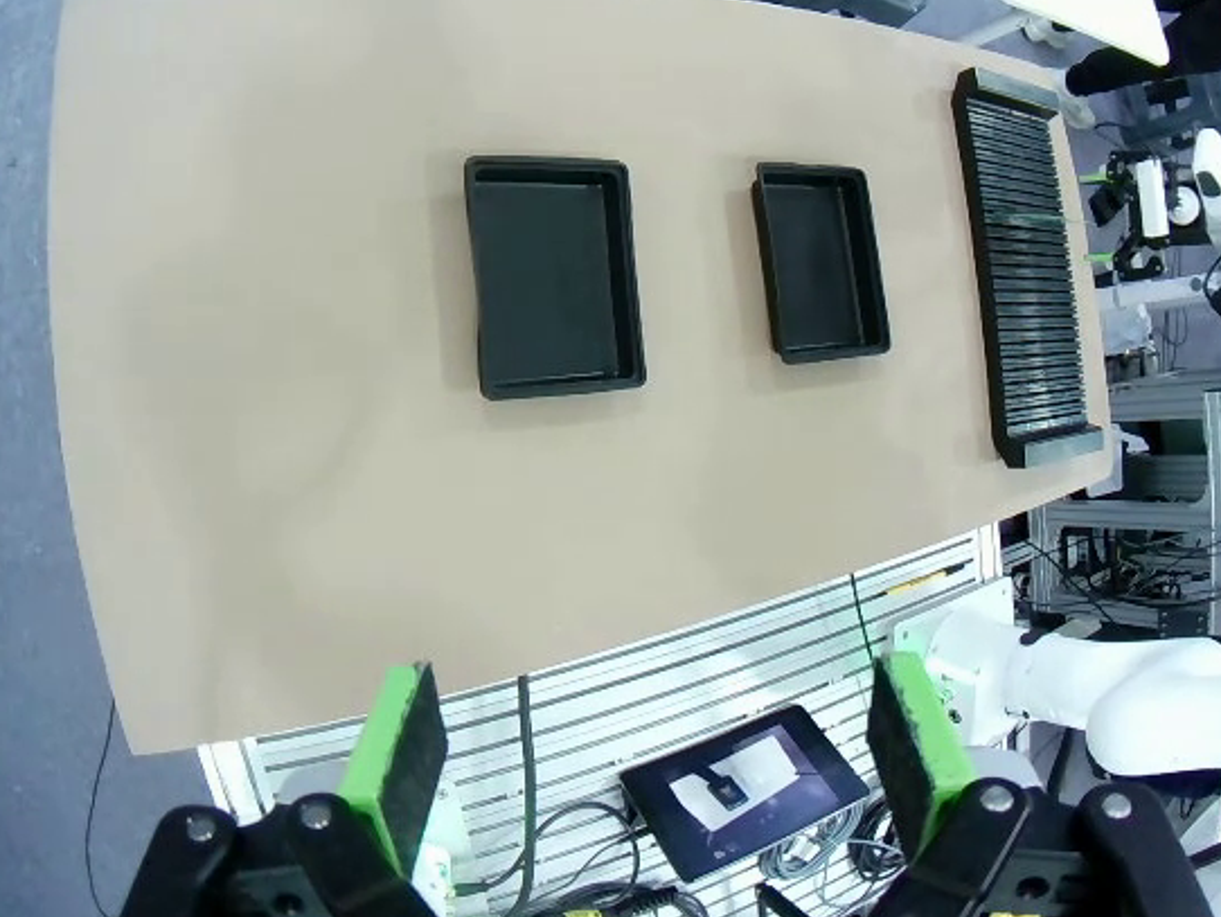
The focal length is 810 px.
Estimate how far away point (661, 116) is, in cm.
70.4
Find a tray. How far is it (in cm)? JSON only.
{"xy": [553, 255], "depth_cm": 65.3}
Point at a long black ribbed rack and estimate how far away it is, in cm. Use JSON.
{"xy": [1003, 116], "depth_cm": 90.8}
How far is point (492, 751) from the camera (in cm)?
75.6
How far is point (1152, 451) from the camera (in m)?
2.210
